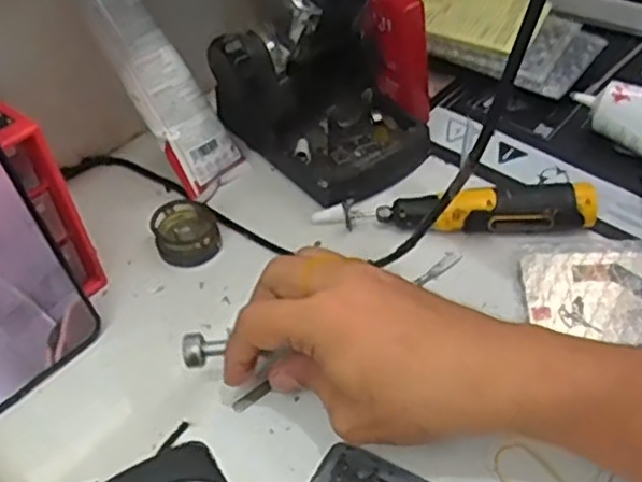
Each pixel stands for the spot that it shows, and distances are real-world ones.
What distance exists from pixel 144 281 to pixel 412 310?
205 millimetres

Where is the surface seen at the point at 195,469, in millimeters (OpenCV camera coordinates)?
(-62, 115, 375)

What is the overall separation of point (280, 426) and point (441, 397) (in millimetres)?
116

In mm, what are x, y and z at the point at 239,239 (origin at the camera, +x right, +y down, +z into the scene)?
(-50, 0, 484)

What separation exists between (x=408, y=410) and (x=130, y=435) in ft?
0.524

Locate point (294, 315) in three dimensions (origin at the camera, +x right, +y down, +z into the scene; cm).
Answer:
(-1.1, 3.4, 33.0)

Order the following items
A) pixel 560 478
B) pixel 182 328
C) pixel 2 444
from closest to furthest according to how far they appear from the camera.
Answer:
pixel 560 478 < pixel 2 444 < pixel 182 328

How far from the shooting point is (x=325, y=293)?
323 millimetres

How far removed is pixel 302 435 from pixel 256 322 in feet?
0.257

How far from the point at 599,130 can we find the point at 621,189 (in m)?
0.057

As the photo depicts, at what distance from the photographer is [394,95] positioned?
54.2 centimetres

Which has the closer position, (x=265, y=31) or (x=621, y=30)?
(x=265, y=31)

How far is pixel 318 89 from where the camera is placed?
559 millimetres

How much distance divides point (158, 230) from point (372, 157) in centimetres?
14.8

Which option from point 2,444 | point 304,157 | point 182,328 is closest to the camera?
point 2,444

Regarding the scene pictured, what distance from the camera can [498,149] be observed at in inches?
20.92

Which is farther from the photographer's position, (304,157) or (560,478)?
(304,157)

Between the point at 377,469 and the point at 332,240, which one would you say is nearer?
the point at 377,469

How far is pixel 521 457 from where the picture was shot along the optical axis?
0.357 meters

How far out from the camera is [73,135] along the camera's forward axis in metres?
0.541

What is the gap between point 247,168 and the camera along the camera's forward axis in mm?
536

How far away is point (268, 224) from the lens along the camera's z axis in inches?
19.57

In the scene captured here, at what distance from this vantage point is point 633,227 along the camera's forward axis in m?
0.469
